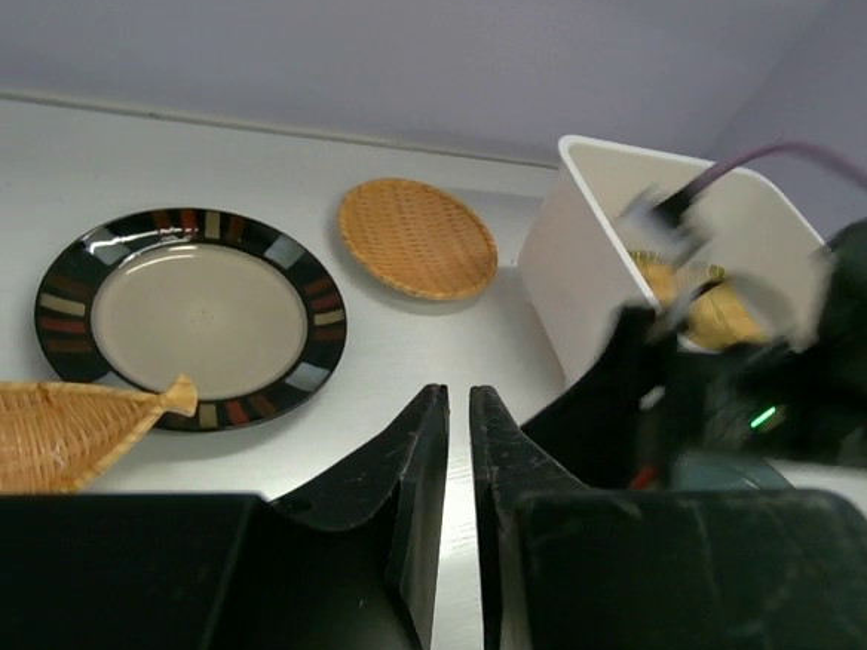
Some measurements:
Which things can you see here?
A patterned plate, two woven items, a white bin with yellowish things inside, black gripper fingers and a blurry dark device with a cable.
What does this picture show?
A gripper reaches over a white surface with a dark-rimmed plate, woven items and a white bin, while a blurry dark device with a cable is at the right.
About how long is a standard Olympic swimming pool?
An Olympic swimming pool is 50 metres long.
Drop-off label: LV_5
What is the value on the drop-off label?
LV_5
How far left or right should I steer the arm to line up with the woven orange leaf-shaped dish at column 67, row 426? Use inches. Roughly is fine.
Left 10in
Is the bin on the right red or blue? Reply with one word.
White
